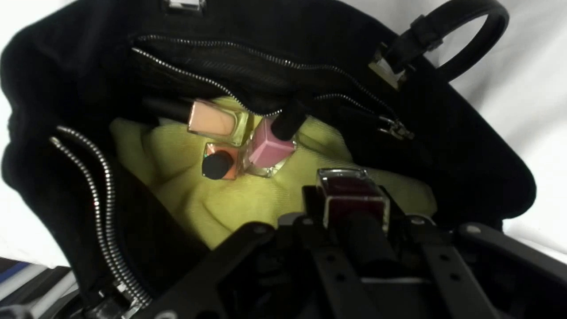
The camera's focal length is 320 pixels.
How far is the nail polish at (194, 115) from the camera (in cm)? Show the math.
Actual span ~ 8.1 cm
Endpoints: (142, 101), (246, 130)
Span in pixels = sqrt((246 - 142)**2 + (130 - 101)**2) = 108 px
Distance from the camera = focal length * actual span / span in pixels = 320 * 8.1 / 108 = 24.0 cm
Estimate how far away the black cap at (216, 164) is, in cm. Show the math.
Actual span ~ 2.3 cm
Endpoints: (205, 176), (227, 153)
Span in pixels = sqrt((227 - 205)**2 + (176 - 153)**2) = 32 px
Distance from the camera = focal length * actual span / span in pixels = 320 * 2.3 / 32 = 23.0 cm
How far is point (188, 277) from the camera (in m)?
0.09
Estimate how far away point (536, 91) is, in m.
0.25
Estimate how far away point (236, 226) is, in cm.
26.8
